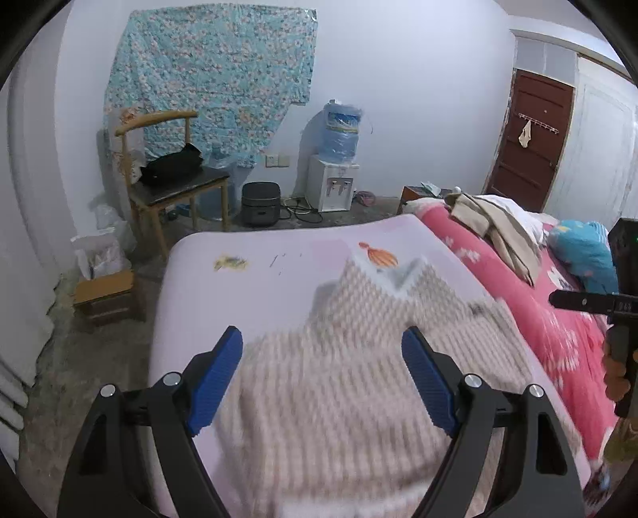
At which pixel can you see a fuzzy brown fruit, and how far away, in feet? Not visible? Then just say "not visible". not visible
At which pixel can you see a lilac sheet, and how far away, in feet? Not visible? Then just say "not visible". 279,255, 1.4 ft
